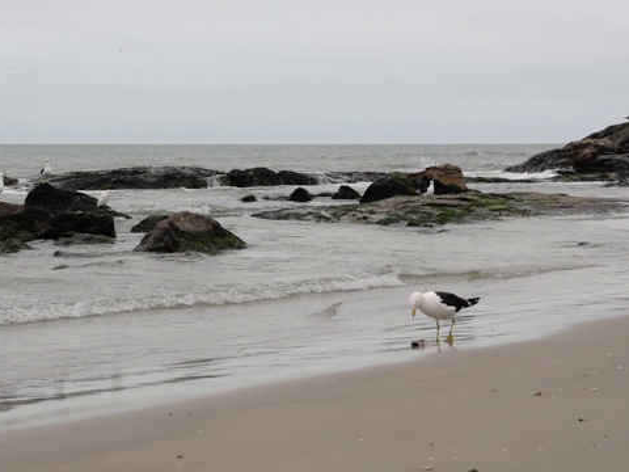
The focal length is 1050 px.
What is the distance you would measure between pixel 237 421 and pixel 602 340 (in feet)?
13.3

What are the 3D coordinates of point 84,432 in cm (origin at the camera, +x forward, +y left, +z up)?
(673, 148, -126)

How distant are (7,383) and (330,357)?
2.82m

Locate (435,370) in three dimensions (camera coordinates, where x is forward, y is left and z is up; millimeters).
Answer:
(8459, -967, -1072)

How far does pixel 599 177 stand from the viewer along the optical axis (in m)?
49.5

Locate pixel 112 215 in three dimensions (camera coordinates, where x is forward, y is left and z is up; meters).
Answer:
(24.74, 4.78, 0.48)

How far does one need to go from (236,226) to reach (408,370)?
56.6 feet

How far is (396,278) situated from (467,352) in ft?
23.2

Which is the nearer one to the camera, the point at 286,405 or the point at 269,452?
the point at 269,452

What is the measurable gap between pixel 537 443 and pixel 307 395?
2125 mm

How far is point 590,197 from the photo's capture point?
36336 millimetres

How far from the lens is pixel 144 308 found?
13.6 metres

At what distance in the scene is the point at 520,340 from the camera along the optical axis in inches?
386

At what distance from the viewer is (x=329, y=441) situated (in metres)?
6.27

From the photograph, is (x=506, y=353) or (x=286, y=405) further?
(x=506, y=353)

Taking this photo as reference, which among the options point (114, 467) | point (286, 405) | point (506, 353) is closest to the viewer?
point (114, 467)

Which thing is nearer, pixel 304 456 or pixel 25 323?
pixel 304 456

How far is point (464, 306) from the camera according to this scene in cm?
1092

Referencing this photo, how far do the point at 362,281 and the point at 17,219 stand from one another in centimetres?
890

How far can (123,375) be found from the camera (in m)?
8.92

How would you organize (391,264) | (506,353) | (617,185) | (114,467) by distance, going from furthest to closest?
(617,185), (391,264), (506,353), (114,467)

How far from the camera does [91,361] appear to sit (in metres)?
9.86

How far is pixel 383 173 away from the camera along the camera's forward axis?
2277 inches
